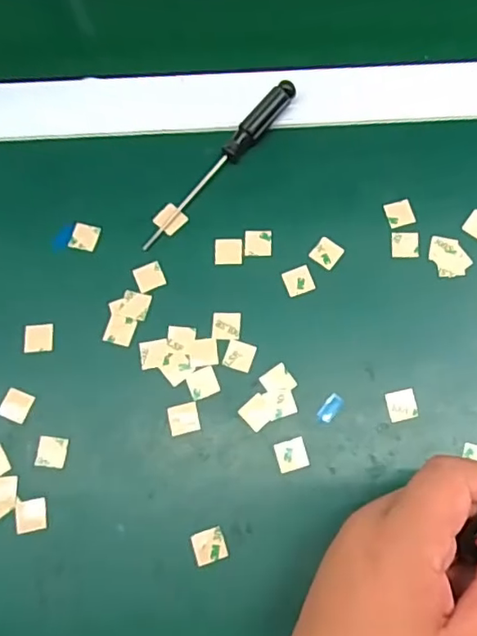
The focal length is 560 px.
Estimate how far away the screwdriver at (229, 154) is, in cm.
33.5
